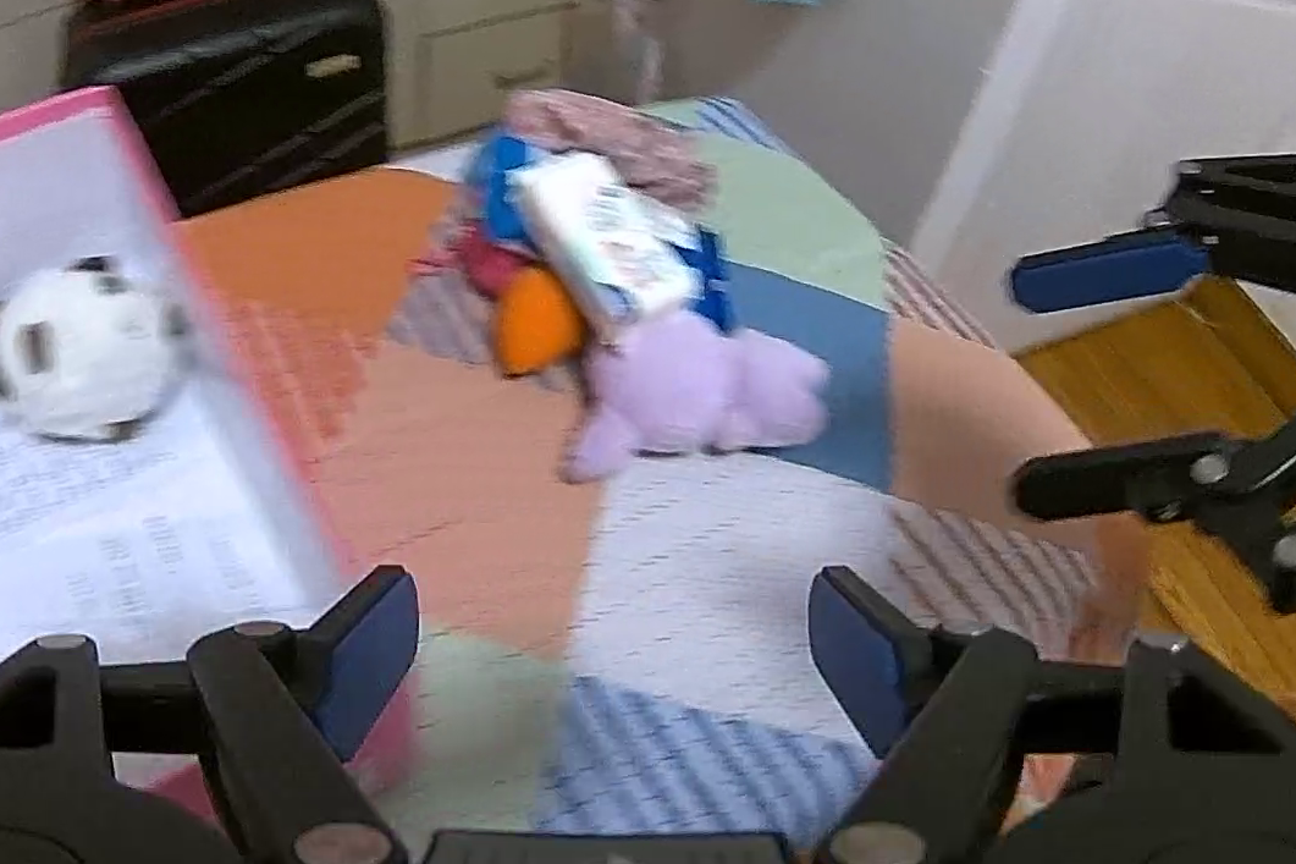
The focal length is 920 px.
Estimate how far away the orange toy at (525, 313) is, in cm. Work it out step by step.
Physical size ~ 4.2 cm
Edges: (509, 281), (552, 367)
Size in the image = sqrt((552 - 509)**2 + (367 - 281)**2) = 96 px
Depth = focal length * physical size / size in the image = 920 * 4.2 / 96 = 40.2 cm
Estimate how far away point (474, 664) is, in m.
0.312
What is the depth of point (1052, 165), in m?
1.024
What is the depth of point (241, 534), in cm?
32.4
